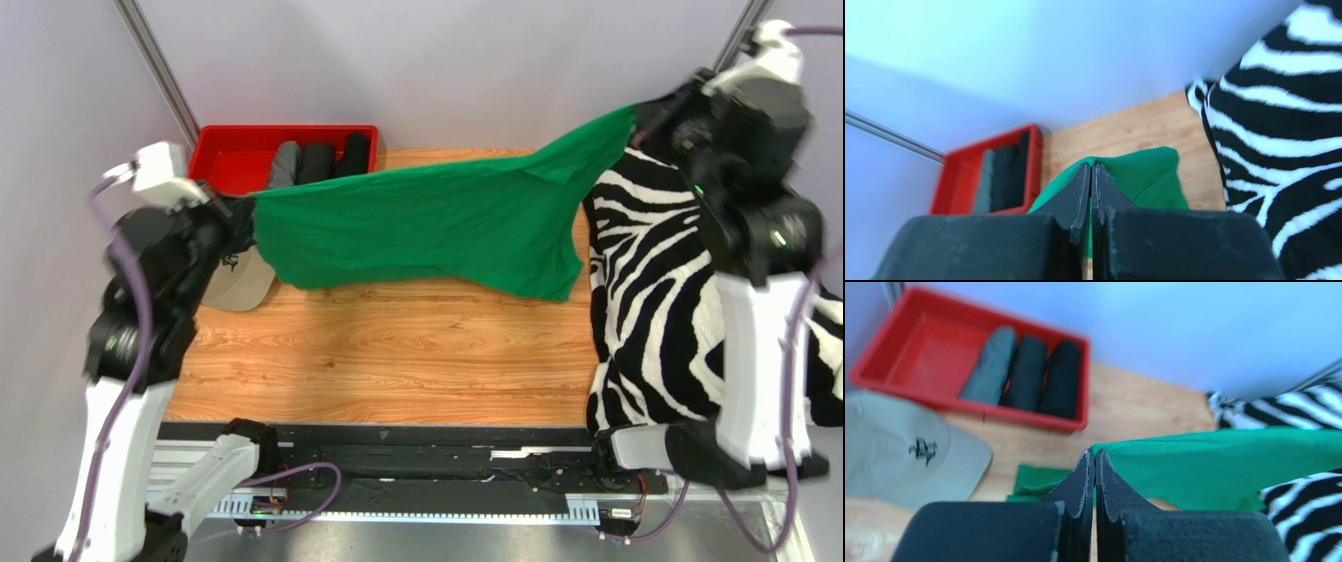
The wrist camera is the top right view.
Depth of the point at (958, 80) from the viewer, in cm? 65.5 cm
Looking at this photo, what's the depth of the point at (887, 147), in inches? 33.0 in
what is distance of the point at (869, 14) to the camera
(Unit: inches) 19.5 in
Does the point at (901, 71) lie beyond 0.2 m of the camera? Yes
